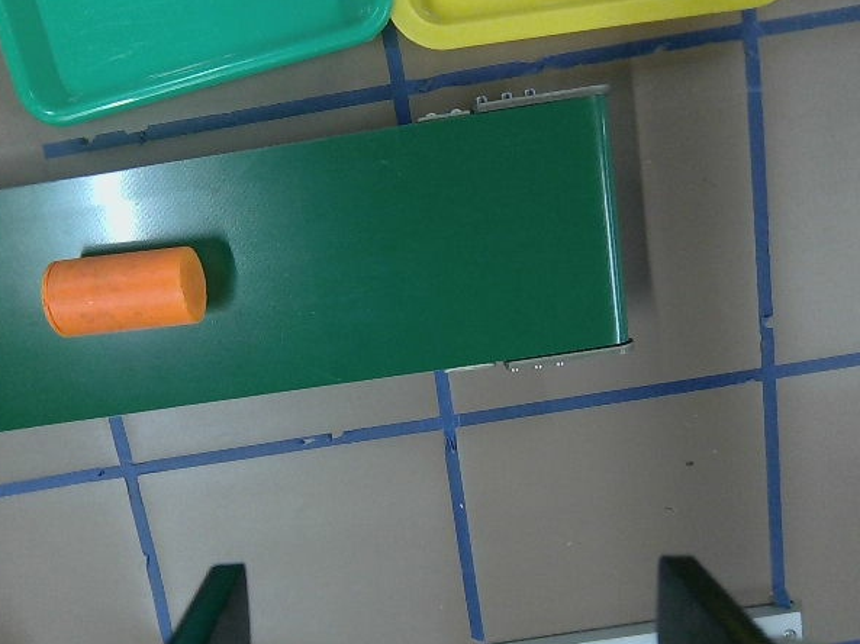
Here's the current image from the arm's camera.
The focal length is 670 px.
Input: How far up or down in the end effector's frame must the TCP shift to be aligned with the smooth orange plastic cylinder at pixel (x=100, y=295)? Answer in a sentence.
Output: The gripper should go 5.4 cm up.
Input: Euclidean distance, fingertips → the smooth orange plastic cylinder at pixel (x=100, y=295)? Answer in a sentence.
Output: I'd put it at 29.7 cm.
